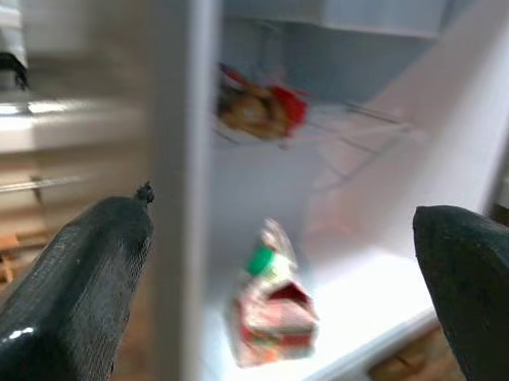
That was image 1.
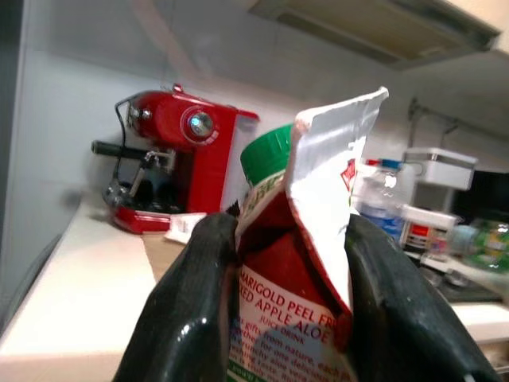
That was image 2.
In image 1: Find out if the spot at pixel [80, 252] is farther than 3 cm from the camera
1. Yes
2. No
1. Yes
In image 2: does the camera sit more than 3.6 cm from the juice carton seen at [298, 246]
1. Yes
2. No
1. Yes
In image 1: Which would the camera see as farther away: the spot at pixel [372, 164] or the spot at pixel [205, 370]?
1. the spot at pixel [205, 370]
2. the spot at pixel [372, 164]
2. the spot at pixel [372, 164]
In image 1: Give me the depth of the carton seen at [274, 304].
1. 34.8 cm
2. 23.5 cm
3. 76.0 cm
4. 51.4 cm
1. 34.8 cm
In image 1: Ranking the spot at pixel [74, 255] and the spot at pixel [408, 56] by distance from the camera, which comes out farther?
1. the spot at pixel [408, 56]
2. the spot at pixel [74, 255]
1. the spot at pixel [408, 56]
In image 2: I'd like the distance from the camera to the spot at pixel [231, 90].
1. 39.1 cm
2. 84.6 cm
2. 84.6 cm
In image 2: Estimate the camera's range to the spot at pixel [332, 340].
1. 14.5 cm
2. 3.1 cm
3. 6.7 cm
3. 6.7 cm
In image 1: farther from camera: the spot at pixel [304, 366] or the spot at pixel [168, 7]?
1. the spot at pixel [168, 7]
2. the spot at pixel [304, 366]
2. the spot at pixel [304, 366]
